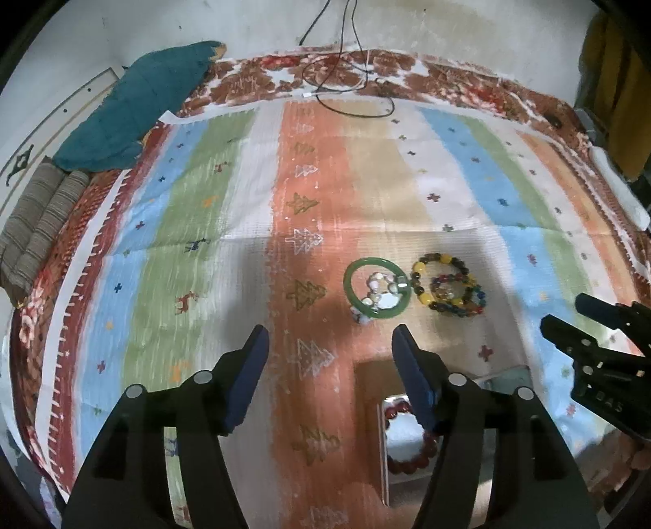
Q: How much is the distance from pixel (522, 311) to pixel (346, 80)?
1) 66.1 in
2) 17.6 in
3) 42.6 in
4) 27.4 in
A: 4) 27.4 in
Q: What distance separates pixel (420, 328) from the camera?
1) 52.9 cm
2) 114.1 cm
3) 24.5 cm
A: 3) 24.5 cm
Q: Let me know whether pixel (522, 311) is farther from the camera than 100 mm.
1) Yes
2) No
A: 1) Yes
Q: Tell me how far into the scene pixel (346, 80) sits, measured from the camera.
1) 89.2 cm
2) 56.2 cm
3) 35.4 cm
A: 2) 56.2 cm
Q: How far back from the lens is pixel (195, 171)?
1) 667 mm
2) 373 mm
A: 2) 373 mm
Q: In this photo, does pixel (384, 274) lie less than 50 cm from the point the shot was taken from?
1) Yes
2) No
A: 1) Yes
